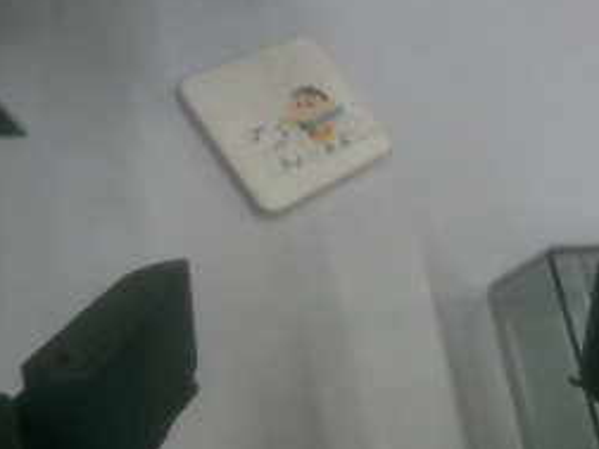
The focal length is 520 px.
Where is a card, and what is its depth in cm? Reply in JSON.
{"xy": [284, 119], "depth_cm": 19.2}
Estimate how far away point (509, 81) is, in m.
0.234
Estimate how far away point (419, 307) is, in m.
0.182
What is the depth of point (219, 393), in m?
0.155
